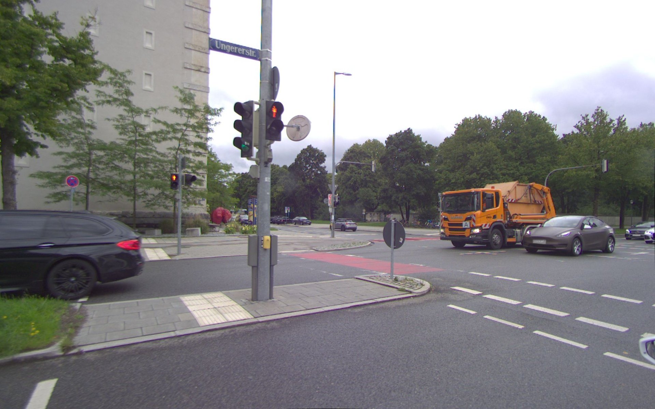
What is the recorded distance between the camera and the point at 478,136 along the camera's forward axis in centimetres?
4581

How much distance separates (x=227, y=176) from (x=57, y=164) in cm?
1506

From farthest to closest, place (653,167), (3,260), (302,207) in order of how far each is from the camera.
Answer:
(302,207) → (653,167) → (3,260)

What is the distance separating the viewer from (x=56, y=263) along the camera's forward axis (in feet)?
18.2

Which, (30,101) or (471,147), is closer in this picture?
(30,101)

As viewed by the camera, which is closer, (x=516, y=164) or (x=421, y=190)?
(x=516, y=164)

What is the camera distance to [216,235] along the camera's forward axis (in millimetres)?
20529

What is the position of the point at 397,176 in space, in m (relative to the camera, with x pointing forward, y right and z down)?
(46.49, 9.41, -4.04)

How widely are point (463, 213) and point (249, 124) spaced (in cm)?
1394

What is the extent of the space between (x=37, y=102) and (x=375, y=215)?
55035mm

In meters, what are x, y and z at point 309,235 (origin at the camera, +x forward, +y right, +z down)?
(24.74, -1.49, 1.98)

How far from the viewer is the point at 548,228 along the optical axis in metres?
14.1

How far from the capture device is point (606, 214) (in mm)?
65657

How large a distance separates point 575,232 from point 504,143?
3706 centimetres

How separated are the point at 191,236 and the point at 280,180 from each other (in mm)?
58377

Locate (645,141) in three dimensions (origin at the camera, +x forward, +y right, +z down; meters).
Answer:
(37.82, 35.50, -7.13)

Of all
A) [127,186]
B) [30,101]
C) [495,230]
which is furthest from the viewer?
[127,186]

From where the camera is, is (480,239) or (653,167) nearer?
(480,239)

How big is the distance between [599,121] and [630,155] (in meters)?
4.71

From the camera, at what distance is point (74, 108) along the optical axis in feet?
59.9

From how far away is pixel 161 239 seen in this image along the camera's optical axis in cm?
640

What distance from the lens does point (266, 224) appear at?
215 inches

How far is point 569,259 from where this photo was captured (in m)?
11.5
